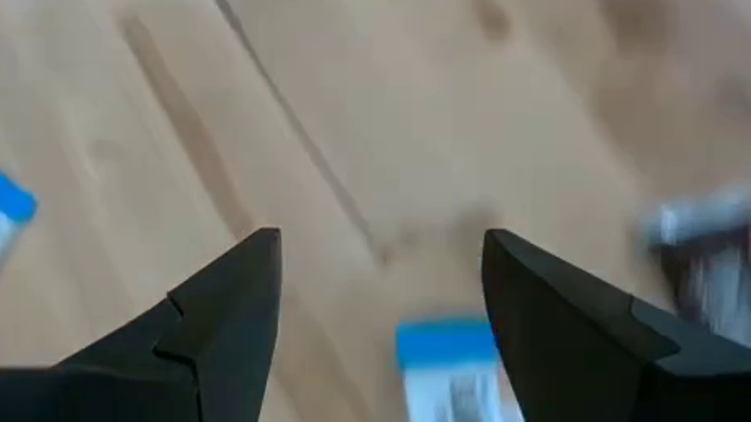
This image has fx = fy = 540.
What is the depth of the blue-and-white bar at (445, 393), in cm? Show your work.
Physical size ≈ 3.0 cm
Edges: (405, 397), (499, 389)
Apparent size = √((499 - 405)² + (397 - 389)²) = 94 px
Distance = focal length · physical size / apparent size = 540 · 3.0 / 94 = 17.2 cm
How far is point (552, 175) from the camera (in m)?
0.179
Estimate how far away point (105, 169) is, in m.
0.227
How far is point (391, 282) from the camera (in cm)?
18.9
